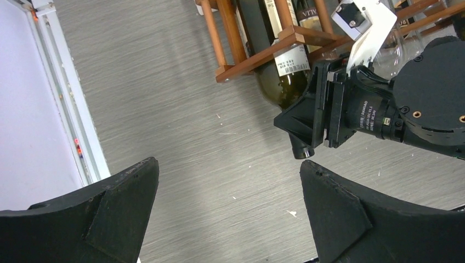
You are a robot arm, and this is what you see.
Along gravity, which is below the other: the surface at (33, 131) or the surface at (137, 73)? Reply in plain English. It's the surface at (137, 73).
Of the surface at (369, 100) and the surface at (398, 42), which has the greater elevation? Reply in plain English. It's the surface at (369, 100).
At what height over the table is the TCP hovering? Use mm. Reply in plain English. The drop is 328 mm.
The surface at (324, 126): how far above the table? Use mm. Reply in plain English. Its height is 201 mm.
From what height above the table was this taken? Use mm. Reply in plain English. The camera is at 477 mm.
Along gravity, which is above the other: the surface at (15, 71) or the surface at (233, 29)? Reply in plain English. The surface at (233, 29) is higher.
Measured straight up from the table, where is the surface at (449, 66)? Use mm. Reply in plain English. Its height is 335 mm.
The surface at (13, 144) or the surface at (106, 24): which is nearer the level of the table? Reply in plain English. It's the surface at (106, 24).
